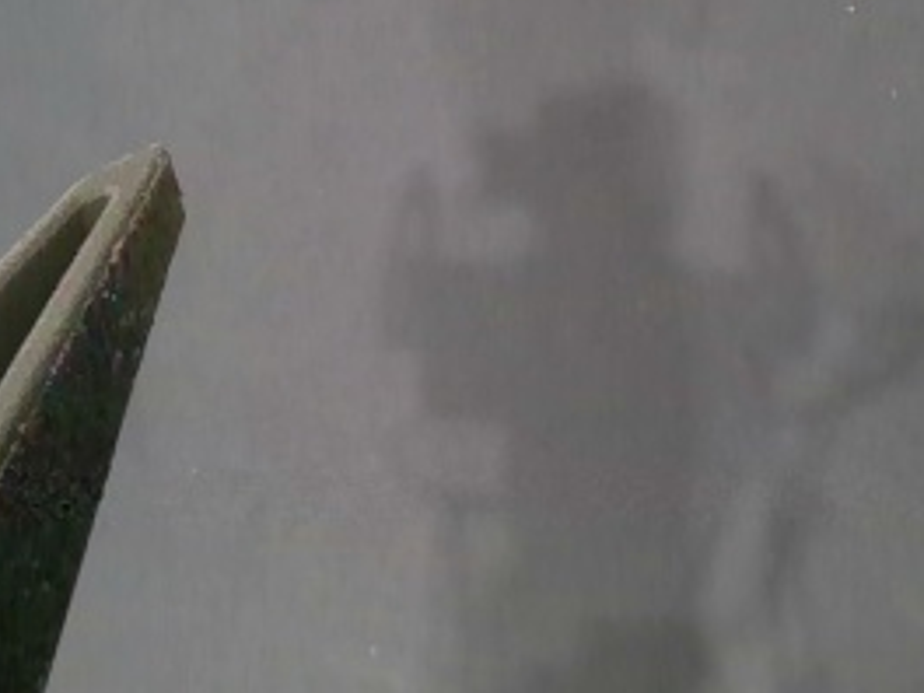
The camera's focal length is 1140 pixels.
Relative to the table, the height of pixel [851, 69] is 0.0in.
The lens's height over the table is 13.5in.
